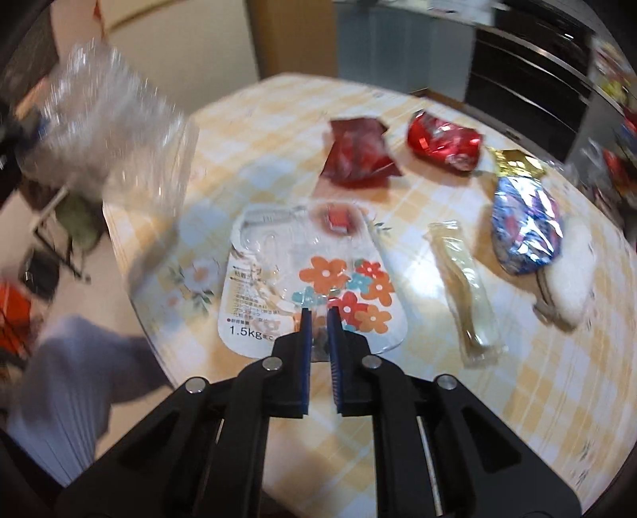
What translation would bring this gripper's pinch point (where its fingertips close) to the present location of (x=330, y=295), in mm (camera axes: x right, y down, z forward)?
(7, -7, 50)

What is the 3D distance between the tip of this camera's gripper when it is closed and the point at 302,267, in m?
0.072

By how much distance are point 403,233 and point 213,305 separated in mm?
181

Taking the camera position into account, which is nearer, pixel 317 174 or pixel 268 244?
pixel 268 244

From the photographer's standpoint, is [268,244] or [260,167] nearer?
[268,244]

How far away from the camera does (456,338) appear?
0.519 ft

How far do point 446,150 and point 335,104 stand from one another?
0.248 meters

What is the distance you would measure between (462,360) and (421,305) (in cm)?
5.7

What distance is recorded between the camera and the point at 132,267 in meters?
0.223

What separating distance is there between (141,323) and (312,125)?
353 millimetres

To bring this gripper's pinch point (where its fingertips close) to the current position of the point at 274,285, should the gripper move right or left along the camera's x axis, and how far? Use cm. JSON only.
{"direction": "left", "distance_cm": 3.6}

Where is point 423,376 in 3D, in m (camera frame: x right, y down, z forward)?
(0.074, 0.085, 0.147)

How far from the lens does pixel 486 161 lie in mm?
279

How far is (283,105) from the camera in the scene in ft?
1.354

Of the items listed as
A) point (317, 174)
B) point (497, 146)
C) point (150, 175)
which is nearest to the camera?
point (150, 175)

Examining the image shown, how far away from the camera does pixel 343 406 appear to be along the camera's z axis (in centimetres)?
6.3

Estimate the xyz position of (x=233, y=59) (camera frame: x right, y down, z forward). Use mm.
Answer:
(-296, -685, 611)

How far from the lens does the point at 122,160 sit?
0.119 metres

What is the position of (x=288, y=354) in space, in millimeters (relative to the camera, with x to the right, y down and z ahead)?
(-11, 36, 84)

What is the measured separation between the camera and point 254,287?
0.619 feet

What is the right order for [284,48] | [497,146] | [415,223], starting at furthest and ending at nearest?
[284,48] → [497,146] → [415,223]

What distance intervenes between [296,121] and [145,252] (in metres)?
0.302

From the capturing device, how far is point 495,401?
124mm

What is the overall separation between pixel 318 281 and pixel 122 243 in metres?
0.271

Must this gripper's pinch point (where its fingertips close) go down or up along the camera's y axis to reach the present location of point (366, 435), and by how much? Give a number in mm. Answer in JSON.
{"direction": "down", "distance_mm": 83}

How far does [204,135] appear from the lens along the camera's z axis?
0.377 m

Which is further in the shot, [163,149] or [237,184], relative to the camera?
[237,184]
